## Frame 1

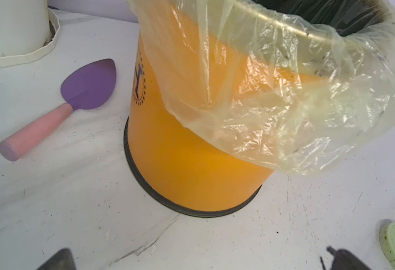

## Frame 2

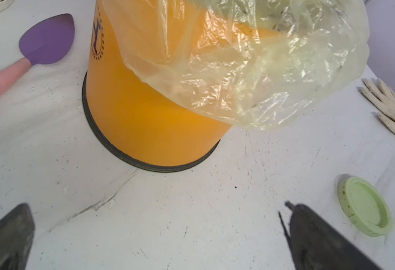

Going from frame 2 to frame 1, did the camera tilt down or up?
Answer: up
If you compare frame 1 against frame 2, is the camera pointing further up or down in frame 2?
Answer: down
